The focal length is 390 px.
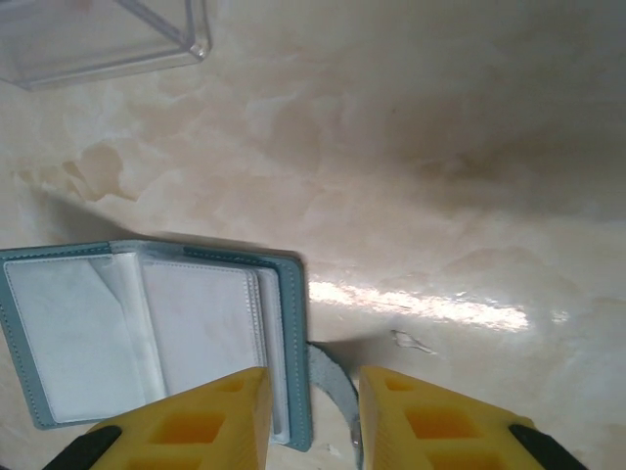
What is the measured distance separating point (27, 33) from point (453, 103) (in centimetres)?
18.4

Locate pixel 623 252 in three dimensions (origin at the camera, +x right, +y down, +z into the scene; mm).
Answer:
(94, 4, 115)

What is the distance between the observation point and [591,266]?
0.119 m

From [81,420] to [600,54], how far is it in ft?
0.906

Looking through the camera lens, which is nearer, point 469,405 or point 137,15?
point 469,405

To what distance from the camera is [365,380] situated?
3.24 inches

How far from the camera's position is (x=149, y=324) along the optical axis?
19.2cm

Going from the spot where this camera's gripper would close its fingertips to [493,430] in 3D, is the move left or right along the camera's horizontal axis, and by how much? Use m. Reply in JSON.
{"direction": "right", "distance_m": 0.028}

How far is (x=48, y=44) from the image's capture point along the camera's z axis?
0.167 metres

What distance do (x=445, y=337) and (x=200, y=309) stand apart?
10.4 centimetres

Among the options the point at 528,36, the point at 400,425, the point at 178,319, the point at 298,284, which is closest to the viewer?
the point at 400,425

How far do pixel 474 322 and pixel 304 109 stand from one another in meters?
0.098

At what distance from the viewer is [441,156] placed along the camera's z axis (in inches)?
4.90

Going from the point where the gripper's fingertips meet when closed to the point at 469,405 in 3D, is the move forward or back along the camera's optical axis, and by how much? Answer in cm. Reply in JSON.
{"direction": "back", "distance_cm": 2.4}

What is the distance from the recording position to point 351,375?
0.169m

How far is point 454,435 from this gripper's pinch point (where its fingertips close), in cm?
3.4

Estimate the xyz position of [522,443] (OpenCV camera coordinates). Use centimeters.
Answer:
(3.2, 3.1, 5.8)

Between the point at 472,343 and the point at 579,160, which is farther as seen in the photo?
the point at 472,343

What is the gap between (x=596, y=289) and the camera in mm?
121

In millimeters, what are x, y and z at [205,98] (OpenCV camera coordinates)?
(-42, -54, 148)

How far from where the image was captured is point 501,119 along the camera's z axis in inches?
4.52

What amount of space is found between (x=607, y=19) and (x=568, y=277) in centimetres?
7.4

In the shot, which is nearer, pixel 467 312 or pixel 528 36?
pixel 528 36

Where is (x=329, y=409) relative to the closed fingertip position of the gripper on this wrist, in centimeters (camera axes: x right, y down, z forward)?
(0.7, 4.5, 8.8)

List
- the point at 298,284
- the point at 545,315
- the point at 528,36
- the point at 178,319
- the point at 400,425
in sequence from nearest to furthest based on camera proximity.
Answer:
the point at 400,425 < the point at 528,36 < the point at 545,315 < the point at 298,284 < the point at 178,319

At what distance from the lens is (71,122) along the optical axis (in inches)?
7.01

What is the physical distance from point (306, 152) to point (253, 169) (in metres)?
0.024
